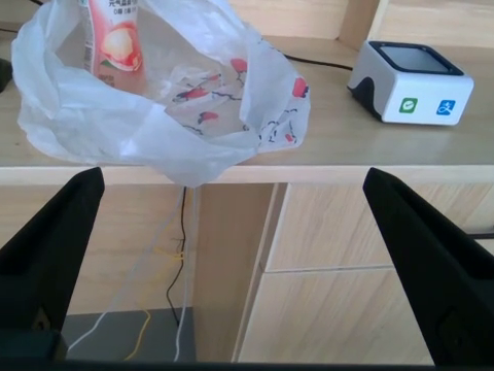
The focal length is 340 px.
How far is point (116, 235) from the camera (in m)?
1.00
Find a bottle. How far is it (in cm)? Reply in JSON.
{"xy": [112, 56], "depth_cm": 34.9}
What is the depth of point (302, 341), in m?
0.52
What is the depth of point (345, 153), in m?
0.34
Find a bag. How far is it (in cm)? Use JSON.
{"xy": [219, 111], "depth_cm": 37.6}
